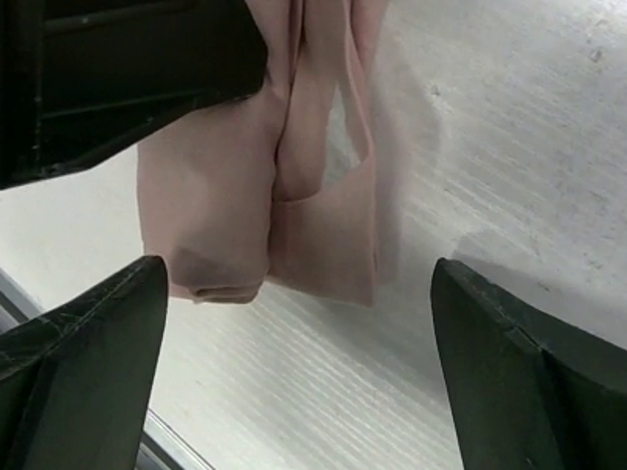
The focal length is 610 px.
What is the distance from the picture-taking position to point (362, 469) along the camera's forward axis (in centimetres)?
18.6

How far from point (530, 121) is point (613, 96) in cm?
1.8

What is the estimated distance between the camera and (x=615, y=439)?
6.4 cm

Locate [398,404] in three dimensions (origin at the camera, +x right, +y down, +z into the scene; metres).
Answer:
(0.024, 0.047, 0.175)

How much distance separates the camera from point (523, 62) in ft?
0.451

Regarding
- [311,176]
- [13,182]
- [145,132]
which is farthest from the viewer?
[311,176]

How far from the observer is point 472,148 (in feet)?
0.486

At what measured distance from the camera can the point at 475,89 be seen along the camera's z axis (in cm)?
14.4

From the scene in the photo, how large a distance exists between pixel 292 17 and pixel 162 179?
0.053m

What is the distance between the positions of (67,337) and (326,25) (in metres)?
0.096

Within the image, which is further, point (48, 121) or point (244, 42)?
point (244, 42)

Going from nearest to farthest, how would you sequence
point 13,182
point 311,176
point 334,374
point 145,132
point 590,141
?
point 13,182
point 145,132
point 590,141
point 311,176
point 334,374

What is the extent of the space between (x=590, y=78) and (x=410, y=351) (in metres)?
0.083

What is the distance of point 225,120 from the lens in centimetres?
15.0

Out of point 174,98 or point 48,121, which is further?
point 174,98

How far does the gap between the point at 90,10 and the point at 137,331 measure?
6.5 cm

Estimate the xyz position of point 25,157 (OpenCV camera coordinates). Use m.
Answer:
(-0.041, -0.011, 0.084)

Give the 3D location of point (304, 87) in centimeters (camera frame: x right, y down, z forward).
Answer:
(-0.2, -3.8, 15.6)

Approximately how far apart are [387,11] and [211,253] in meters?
0.075

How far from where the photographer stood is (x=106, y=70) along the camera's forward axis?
107 mm

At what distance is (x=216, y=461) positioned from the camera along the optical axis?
0.704ft

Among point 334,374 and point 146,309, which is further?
point 334,374

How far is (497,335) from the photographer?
99mm
